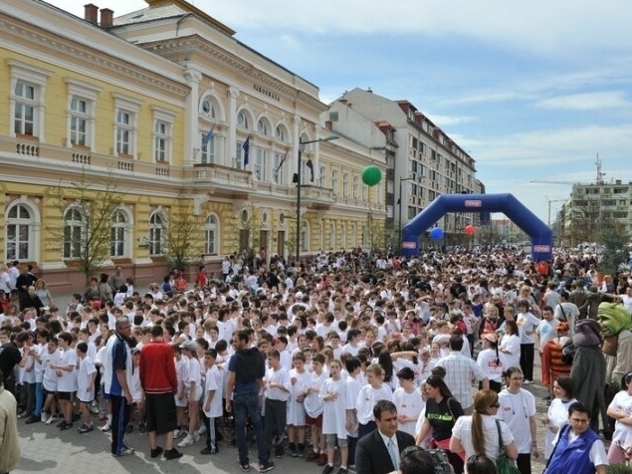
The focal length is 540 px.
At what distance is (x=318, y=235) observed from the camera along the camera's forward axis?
41813 millimetres

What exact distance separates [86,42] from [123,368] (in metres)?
17.7

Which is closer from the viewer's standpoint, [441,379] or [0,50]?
[441,379]

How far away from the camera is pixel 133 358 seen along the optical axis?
8.40 metres

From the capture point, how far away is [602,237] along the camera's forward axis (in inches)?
1299

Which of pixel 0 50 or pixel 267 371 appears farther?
pixel 0 50

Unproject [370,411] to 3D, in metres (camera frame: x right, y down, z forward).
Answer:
(0.64, 2.04, 6.30)

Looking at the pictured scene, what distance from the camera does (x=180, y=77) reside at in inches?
1040

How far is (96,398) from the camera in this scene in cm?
989

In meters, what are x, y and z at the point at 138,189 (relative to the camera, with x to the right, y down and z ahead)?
(-7.96, -2.13, 24.21)

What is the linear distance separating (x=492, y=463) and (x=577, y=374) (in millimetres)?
4478

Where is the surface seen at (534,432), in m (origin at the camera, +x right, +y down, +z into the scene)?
(2.39, 2.14, 5.90)

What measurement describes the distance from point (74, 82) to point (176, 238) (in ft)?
26.0

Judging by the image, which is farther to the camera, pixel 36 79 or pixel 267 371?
pixel 36 79

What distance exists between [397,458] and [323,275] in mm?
16148

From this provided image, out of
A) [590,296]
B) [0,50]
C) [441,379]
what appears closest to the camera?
[441,379]

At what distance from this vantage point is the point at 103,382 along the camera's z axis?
854 cm

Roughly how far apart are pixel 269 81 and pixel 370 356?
88.9 feet

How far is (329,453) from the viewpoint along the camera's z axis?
7098 millimetres

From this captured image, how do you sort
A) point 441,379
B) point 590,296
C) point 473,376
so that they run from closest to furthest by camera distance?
point 441,379 → point 473,376 → point 590,296

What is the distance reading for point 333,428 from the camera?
7090 millimetres

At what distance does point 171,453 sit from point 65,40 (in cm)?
1797

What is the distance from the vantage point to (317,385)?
7.51 m
